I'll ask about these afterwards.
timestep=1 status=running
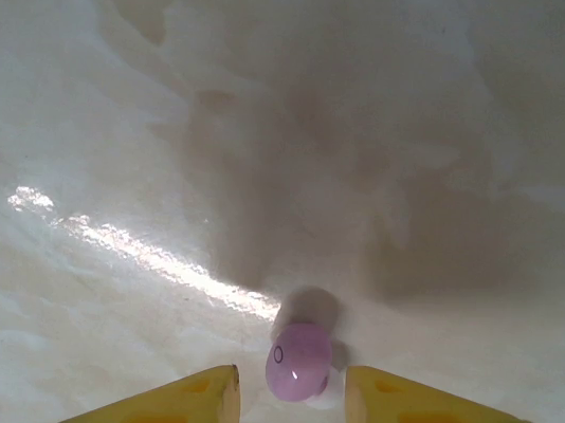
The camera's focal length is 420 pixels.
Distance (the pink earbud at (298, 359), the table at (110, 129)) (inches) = 2.7
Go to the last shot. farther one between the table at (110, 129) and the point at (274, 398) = point at (274, 398)
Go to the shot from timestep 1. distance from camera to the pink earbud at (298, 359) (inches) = 3.9
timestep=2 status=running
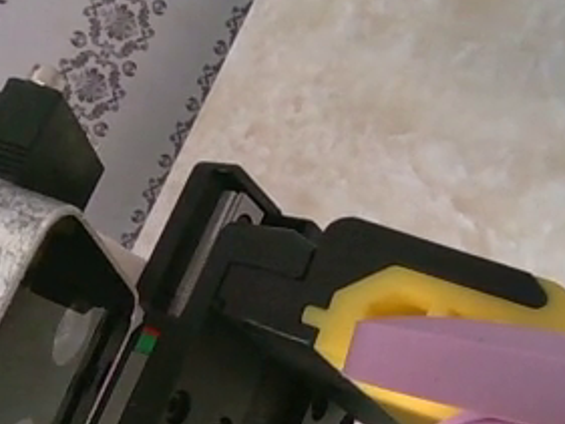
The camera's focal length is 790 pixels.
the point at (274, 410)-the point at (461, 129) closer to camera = point at (274, 410)
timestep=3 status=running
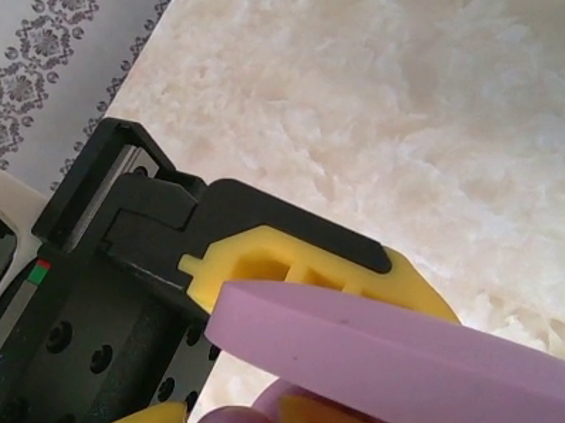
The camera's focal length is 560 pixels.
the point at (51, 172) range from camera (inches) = 27.0
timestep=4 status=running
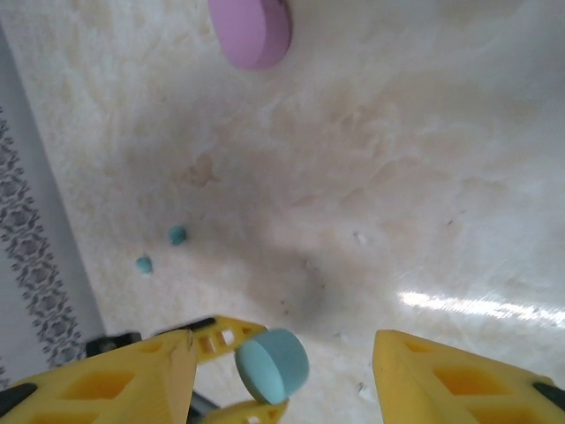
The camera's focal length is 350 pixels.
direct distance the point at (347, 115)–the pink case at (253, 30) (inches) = 2.7
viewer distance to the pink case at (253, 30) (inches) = 7.4
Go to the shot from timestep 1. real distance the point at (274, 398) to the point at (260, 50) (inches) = 3.8
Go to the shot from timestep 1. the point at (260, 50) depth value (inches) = 3.3
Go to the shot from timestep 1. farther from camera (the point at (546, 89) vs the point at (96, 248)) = point at (96, 248)
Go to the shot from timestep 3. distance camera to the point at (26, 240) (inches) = 4.6
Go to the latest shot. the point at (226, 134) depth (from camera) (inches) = 10.5
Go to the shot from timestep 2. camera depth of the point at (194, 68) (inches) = 29.9
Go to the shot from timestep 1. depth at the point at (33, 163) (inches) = 3.9
